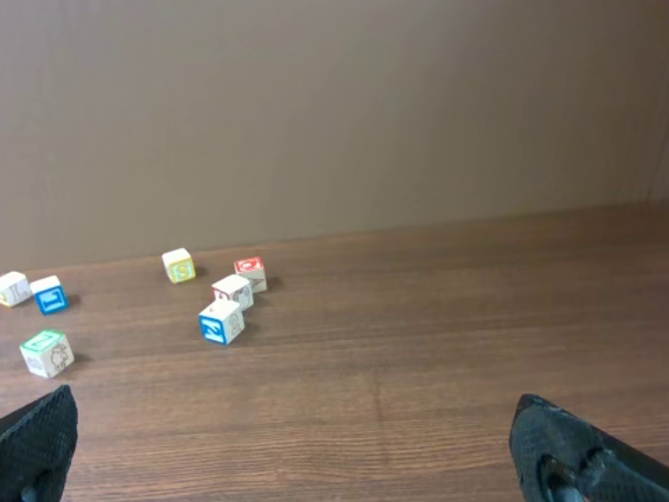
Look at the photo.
Prompt: How far away does the point at 584,250 sit from the point where this was shot (millimetres)? Format: JSON
Response: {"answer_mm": 561}

Prompt: What's the z-distance of the point at 512,208 from the camera (millimetres)? Format: JSON
Response: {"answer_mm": 671}

Prompt: Tell me how far into the scene the point at 3,28 sits, measured from the camera. (in millimetres) Format: JSON
Response: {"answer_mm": 484}

Prompt: What is the distance between the camera and the point at 269,375 (millimetres)? Format: JSON
Response: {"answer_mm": 387}

Prompt: Give the depth of the point at 475,89 relative to the camera. (in millimetres) Format: JSON
Response: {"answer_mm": 592}

Prompt: In this picture, how far from the camera is the point at 652,218 (millimetres)? Format: JSON
Response: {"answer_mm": 637}

Prompt: Camera-to-point at 464,80 range (millimetres)? Format: JSON
Response: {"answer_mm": 585}

Prompt: Length of the straight line joining the point at 269,375 and the point at 512,208 (millimetres)? Format: JSON
Response: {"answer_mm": 452}

